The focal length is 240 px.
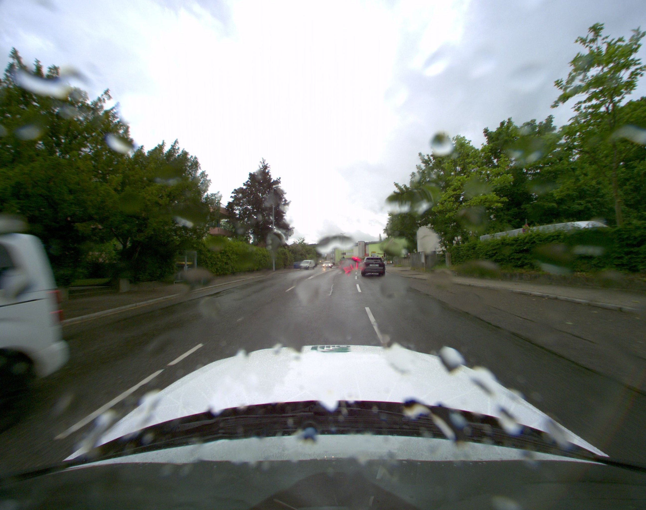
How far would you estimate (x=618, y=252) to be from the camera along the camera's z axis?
8045 millimetres

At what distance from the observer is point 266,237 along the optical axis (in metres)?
32.4

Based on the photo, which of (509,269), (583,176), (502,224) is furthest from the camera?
(502,224)

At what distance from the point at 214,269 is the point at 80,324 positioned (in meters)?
17.2

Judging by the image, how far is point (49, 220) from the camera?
723cm

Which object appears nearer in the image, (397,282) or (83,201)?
(83,201)

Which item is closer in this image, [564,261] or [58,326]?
[58,326]

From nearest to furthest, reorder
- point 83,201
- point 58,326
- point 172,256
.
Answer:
point 58,326
point 83,201
point 172,256

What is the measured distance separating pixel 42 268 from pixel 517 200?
79.9ft

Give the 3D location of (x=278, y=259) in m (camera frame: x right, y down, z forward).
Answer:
(-7.16, 0.84, 35.09)

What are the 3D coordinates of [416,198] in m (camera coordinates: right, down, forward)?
(8.34, -5.11, 22.74)

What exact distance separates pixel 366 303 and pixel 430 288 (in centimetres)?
476

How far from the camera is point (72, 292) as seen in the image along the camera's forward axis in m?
2.88

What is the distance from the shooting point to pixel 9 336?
229 centimetres

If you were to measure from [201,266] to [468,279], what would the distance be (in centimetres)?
1734

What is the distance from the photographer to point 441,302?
767 cm

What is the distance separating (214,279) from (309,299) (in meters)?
13.3

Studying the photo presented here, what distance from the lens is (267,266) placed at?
100ft

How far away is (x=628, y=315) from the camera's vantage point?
5485mm

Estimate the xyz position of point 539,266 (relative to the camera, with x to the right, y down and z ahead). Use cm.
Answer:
(939, 58, 1071)

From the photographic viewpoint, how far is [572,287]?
853 centimetres

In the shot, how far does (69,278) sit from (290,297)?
21.0 feet

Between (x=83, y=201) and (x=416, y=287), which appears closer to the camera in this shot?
(x=83, y=201)
